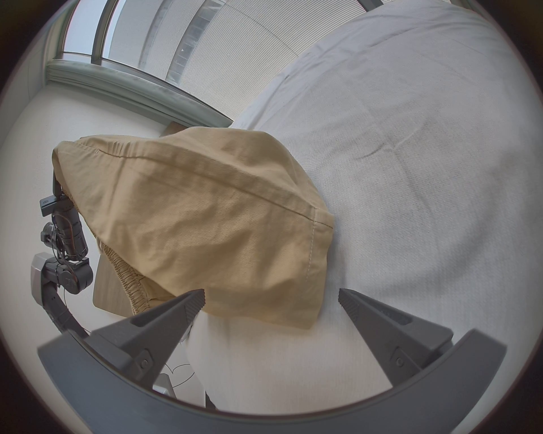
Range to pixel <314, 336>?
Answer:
Approximately 114 millimeters.
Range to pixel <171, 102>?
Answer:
Approximately 820 millimeters.
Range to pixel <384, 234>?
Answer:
Approximately 101 millimeters.
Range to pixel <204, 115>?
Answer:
Approximately 995 millimeters.
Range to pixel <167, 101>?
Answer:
Approximately 799 millimeters.
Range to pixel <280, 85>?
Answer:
Approximately 480 millimeters.
